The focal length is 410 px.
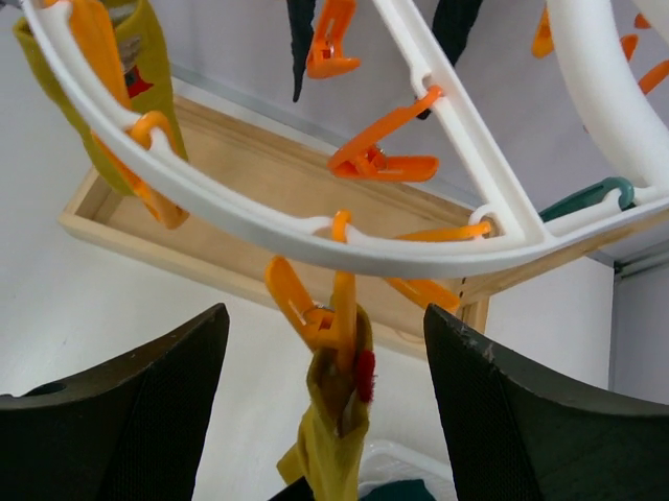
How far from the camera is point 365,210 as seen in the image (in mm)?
643

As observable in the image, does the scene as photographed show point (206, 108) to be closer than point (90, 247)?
No

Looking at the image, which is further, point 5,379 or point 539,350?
point 539,350

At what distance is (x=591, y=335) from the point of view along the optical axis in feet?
2.169

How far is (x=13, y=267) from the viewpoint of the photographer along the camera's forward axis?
0.506 meters

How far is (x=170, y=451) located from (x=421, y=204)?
1.888ft

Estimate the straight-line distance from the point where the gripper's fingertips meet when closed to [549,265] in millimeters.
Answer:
369

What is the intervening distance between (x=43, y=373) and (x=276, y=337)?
0.902ft

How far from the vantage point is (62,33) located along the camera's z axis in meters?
0.119

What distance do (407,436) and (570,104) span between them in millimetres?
480

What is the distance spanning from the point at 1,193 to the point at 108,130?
0.567 metres

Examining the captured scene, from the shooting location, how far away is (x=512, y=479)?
0.077 meters

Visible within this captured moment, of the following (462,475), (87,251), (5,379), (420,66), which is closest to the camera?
(462,475)

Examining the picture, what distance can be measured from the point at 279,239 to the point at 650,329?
2.522ft

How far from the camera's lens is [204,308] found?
0.541 m

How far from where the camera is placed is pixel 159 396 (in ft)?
0.290

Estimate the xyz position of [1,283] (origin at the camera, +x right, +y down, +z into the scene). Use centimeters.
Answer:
(-40.9, 3.6, 49.7)

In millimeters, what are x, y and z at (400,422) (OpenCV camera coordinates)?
(89, 225, 546)

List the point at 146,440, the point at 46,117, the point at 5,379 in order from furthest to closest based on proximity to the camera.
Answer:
the point at 46,117
the point at 5,379
the point at 146,440

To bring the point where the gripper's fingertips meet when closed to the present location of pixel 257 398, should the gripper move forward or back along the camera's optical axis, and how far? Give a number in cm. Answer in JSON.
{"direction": "forward", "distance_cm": 36.8}

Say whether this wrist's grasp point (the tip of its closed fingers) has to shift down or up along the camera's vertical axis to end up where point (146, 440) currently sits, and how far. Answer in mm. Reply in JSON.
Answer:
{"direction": "down", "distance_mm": 18}

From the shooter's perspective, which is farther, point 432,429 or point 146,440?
point 432,429

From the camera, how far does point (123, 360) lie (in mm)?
92

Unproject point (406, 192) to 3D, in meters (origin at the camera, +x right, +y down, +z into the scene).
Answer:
(0.108, -0.093, 0.621)

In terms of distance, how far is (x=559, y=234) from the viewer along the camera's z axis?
133mm

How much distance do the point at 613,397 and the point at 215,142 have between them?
2.079 feet

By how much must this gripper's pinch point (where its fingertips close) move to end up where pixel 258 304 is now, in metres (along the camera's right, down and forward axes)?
(-0.099, 0.048, 0.409)
